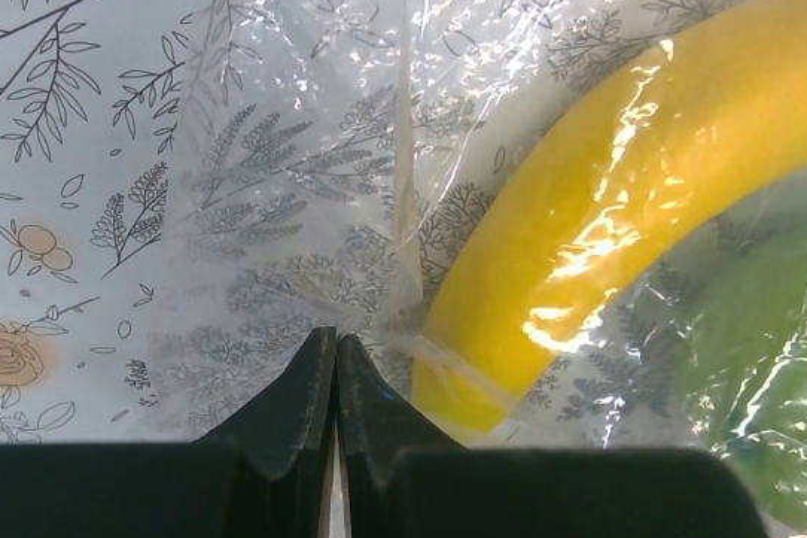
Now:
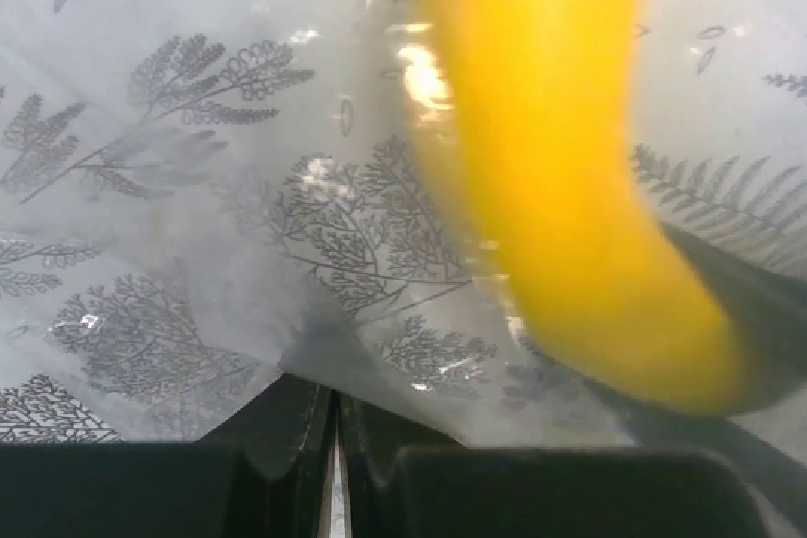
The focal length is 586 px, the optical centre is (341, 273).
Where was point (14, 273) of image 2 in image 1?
[213, 242]
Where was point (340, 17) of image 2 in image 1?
[513, 87]
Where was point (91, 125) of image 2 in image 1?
[309, 139]
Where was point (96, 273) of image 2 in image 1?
[275, 252]
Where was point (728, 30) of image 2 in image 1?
hidden
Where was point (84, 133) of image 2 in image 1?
[301, 144]
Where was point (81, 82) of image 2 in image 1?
[312, 108]
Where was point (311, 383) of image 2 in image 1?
on the gripper
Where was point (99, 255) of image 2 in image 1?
[282, 238]
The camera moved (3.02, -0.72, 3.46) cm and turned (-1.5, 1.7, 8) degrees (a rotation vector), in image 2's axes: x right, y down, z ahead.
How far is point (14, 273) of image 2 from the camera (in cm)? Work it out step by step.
Match in image 1: (213, 242)
Lens distortion: small
Corrected for the turn = (213, 242) rotated by (1.5, -1.7, -8) degrees = (190, 246)
Parallax in x = 190 − 14 = 176 px
Pixels from centre = 190 − 341 = -151 px
Depth = (focal length × move right − pixels from centre × move ahead) ÷ parallax = (586 × 3.02 − (-151) × 3.46) ÷ 176 = (1769.72 − (-522.46)) ÷ 176 = 2292.18 ÷ 176 = 13.0 cm
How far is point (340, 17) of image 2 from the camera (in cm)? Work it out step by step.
Match in image 1: (513, 87)
Lens distortion: small
Corrected for the turn = (513, 87) rotated by (1.5, -1.7, -8) degrees = (467, 50)
Parallax in x = 467 − 340 = 127 px
Pixels from centre = 467 − 341 = 126 px
Depth = (focal length × move right − pixels from centre × move ahead) ÷ parallax = (586 × 3.02 − 126 × 3.46) ÷ 127 = (1769.72 − 435.96) ÷ 127 = 1333.76 ÷ 127 = 10.5 cm
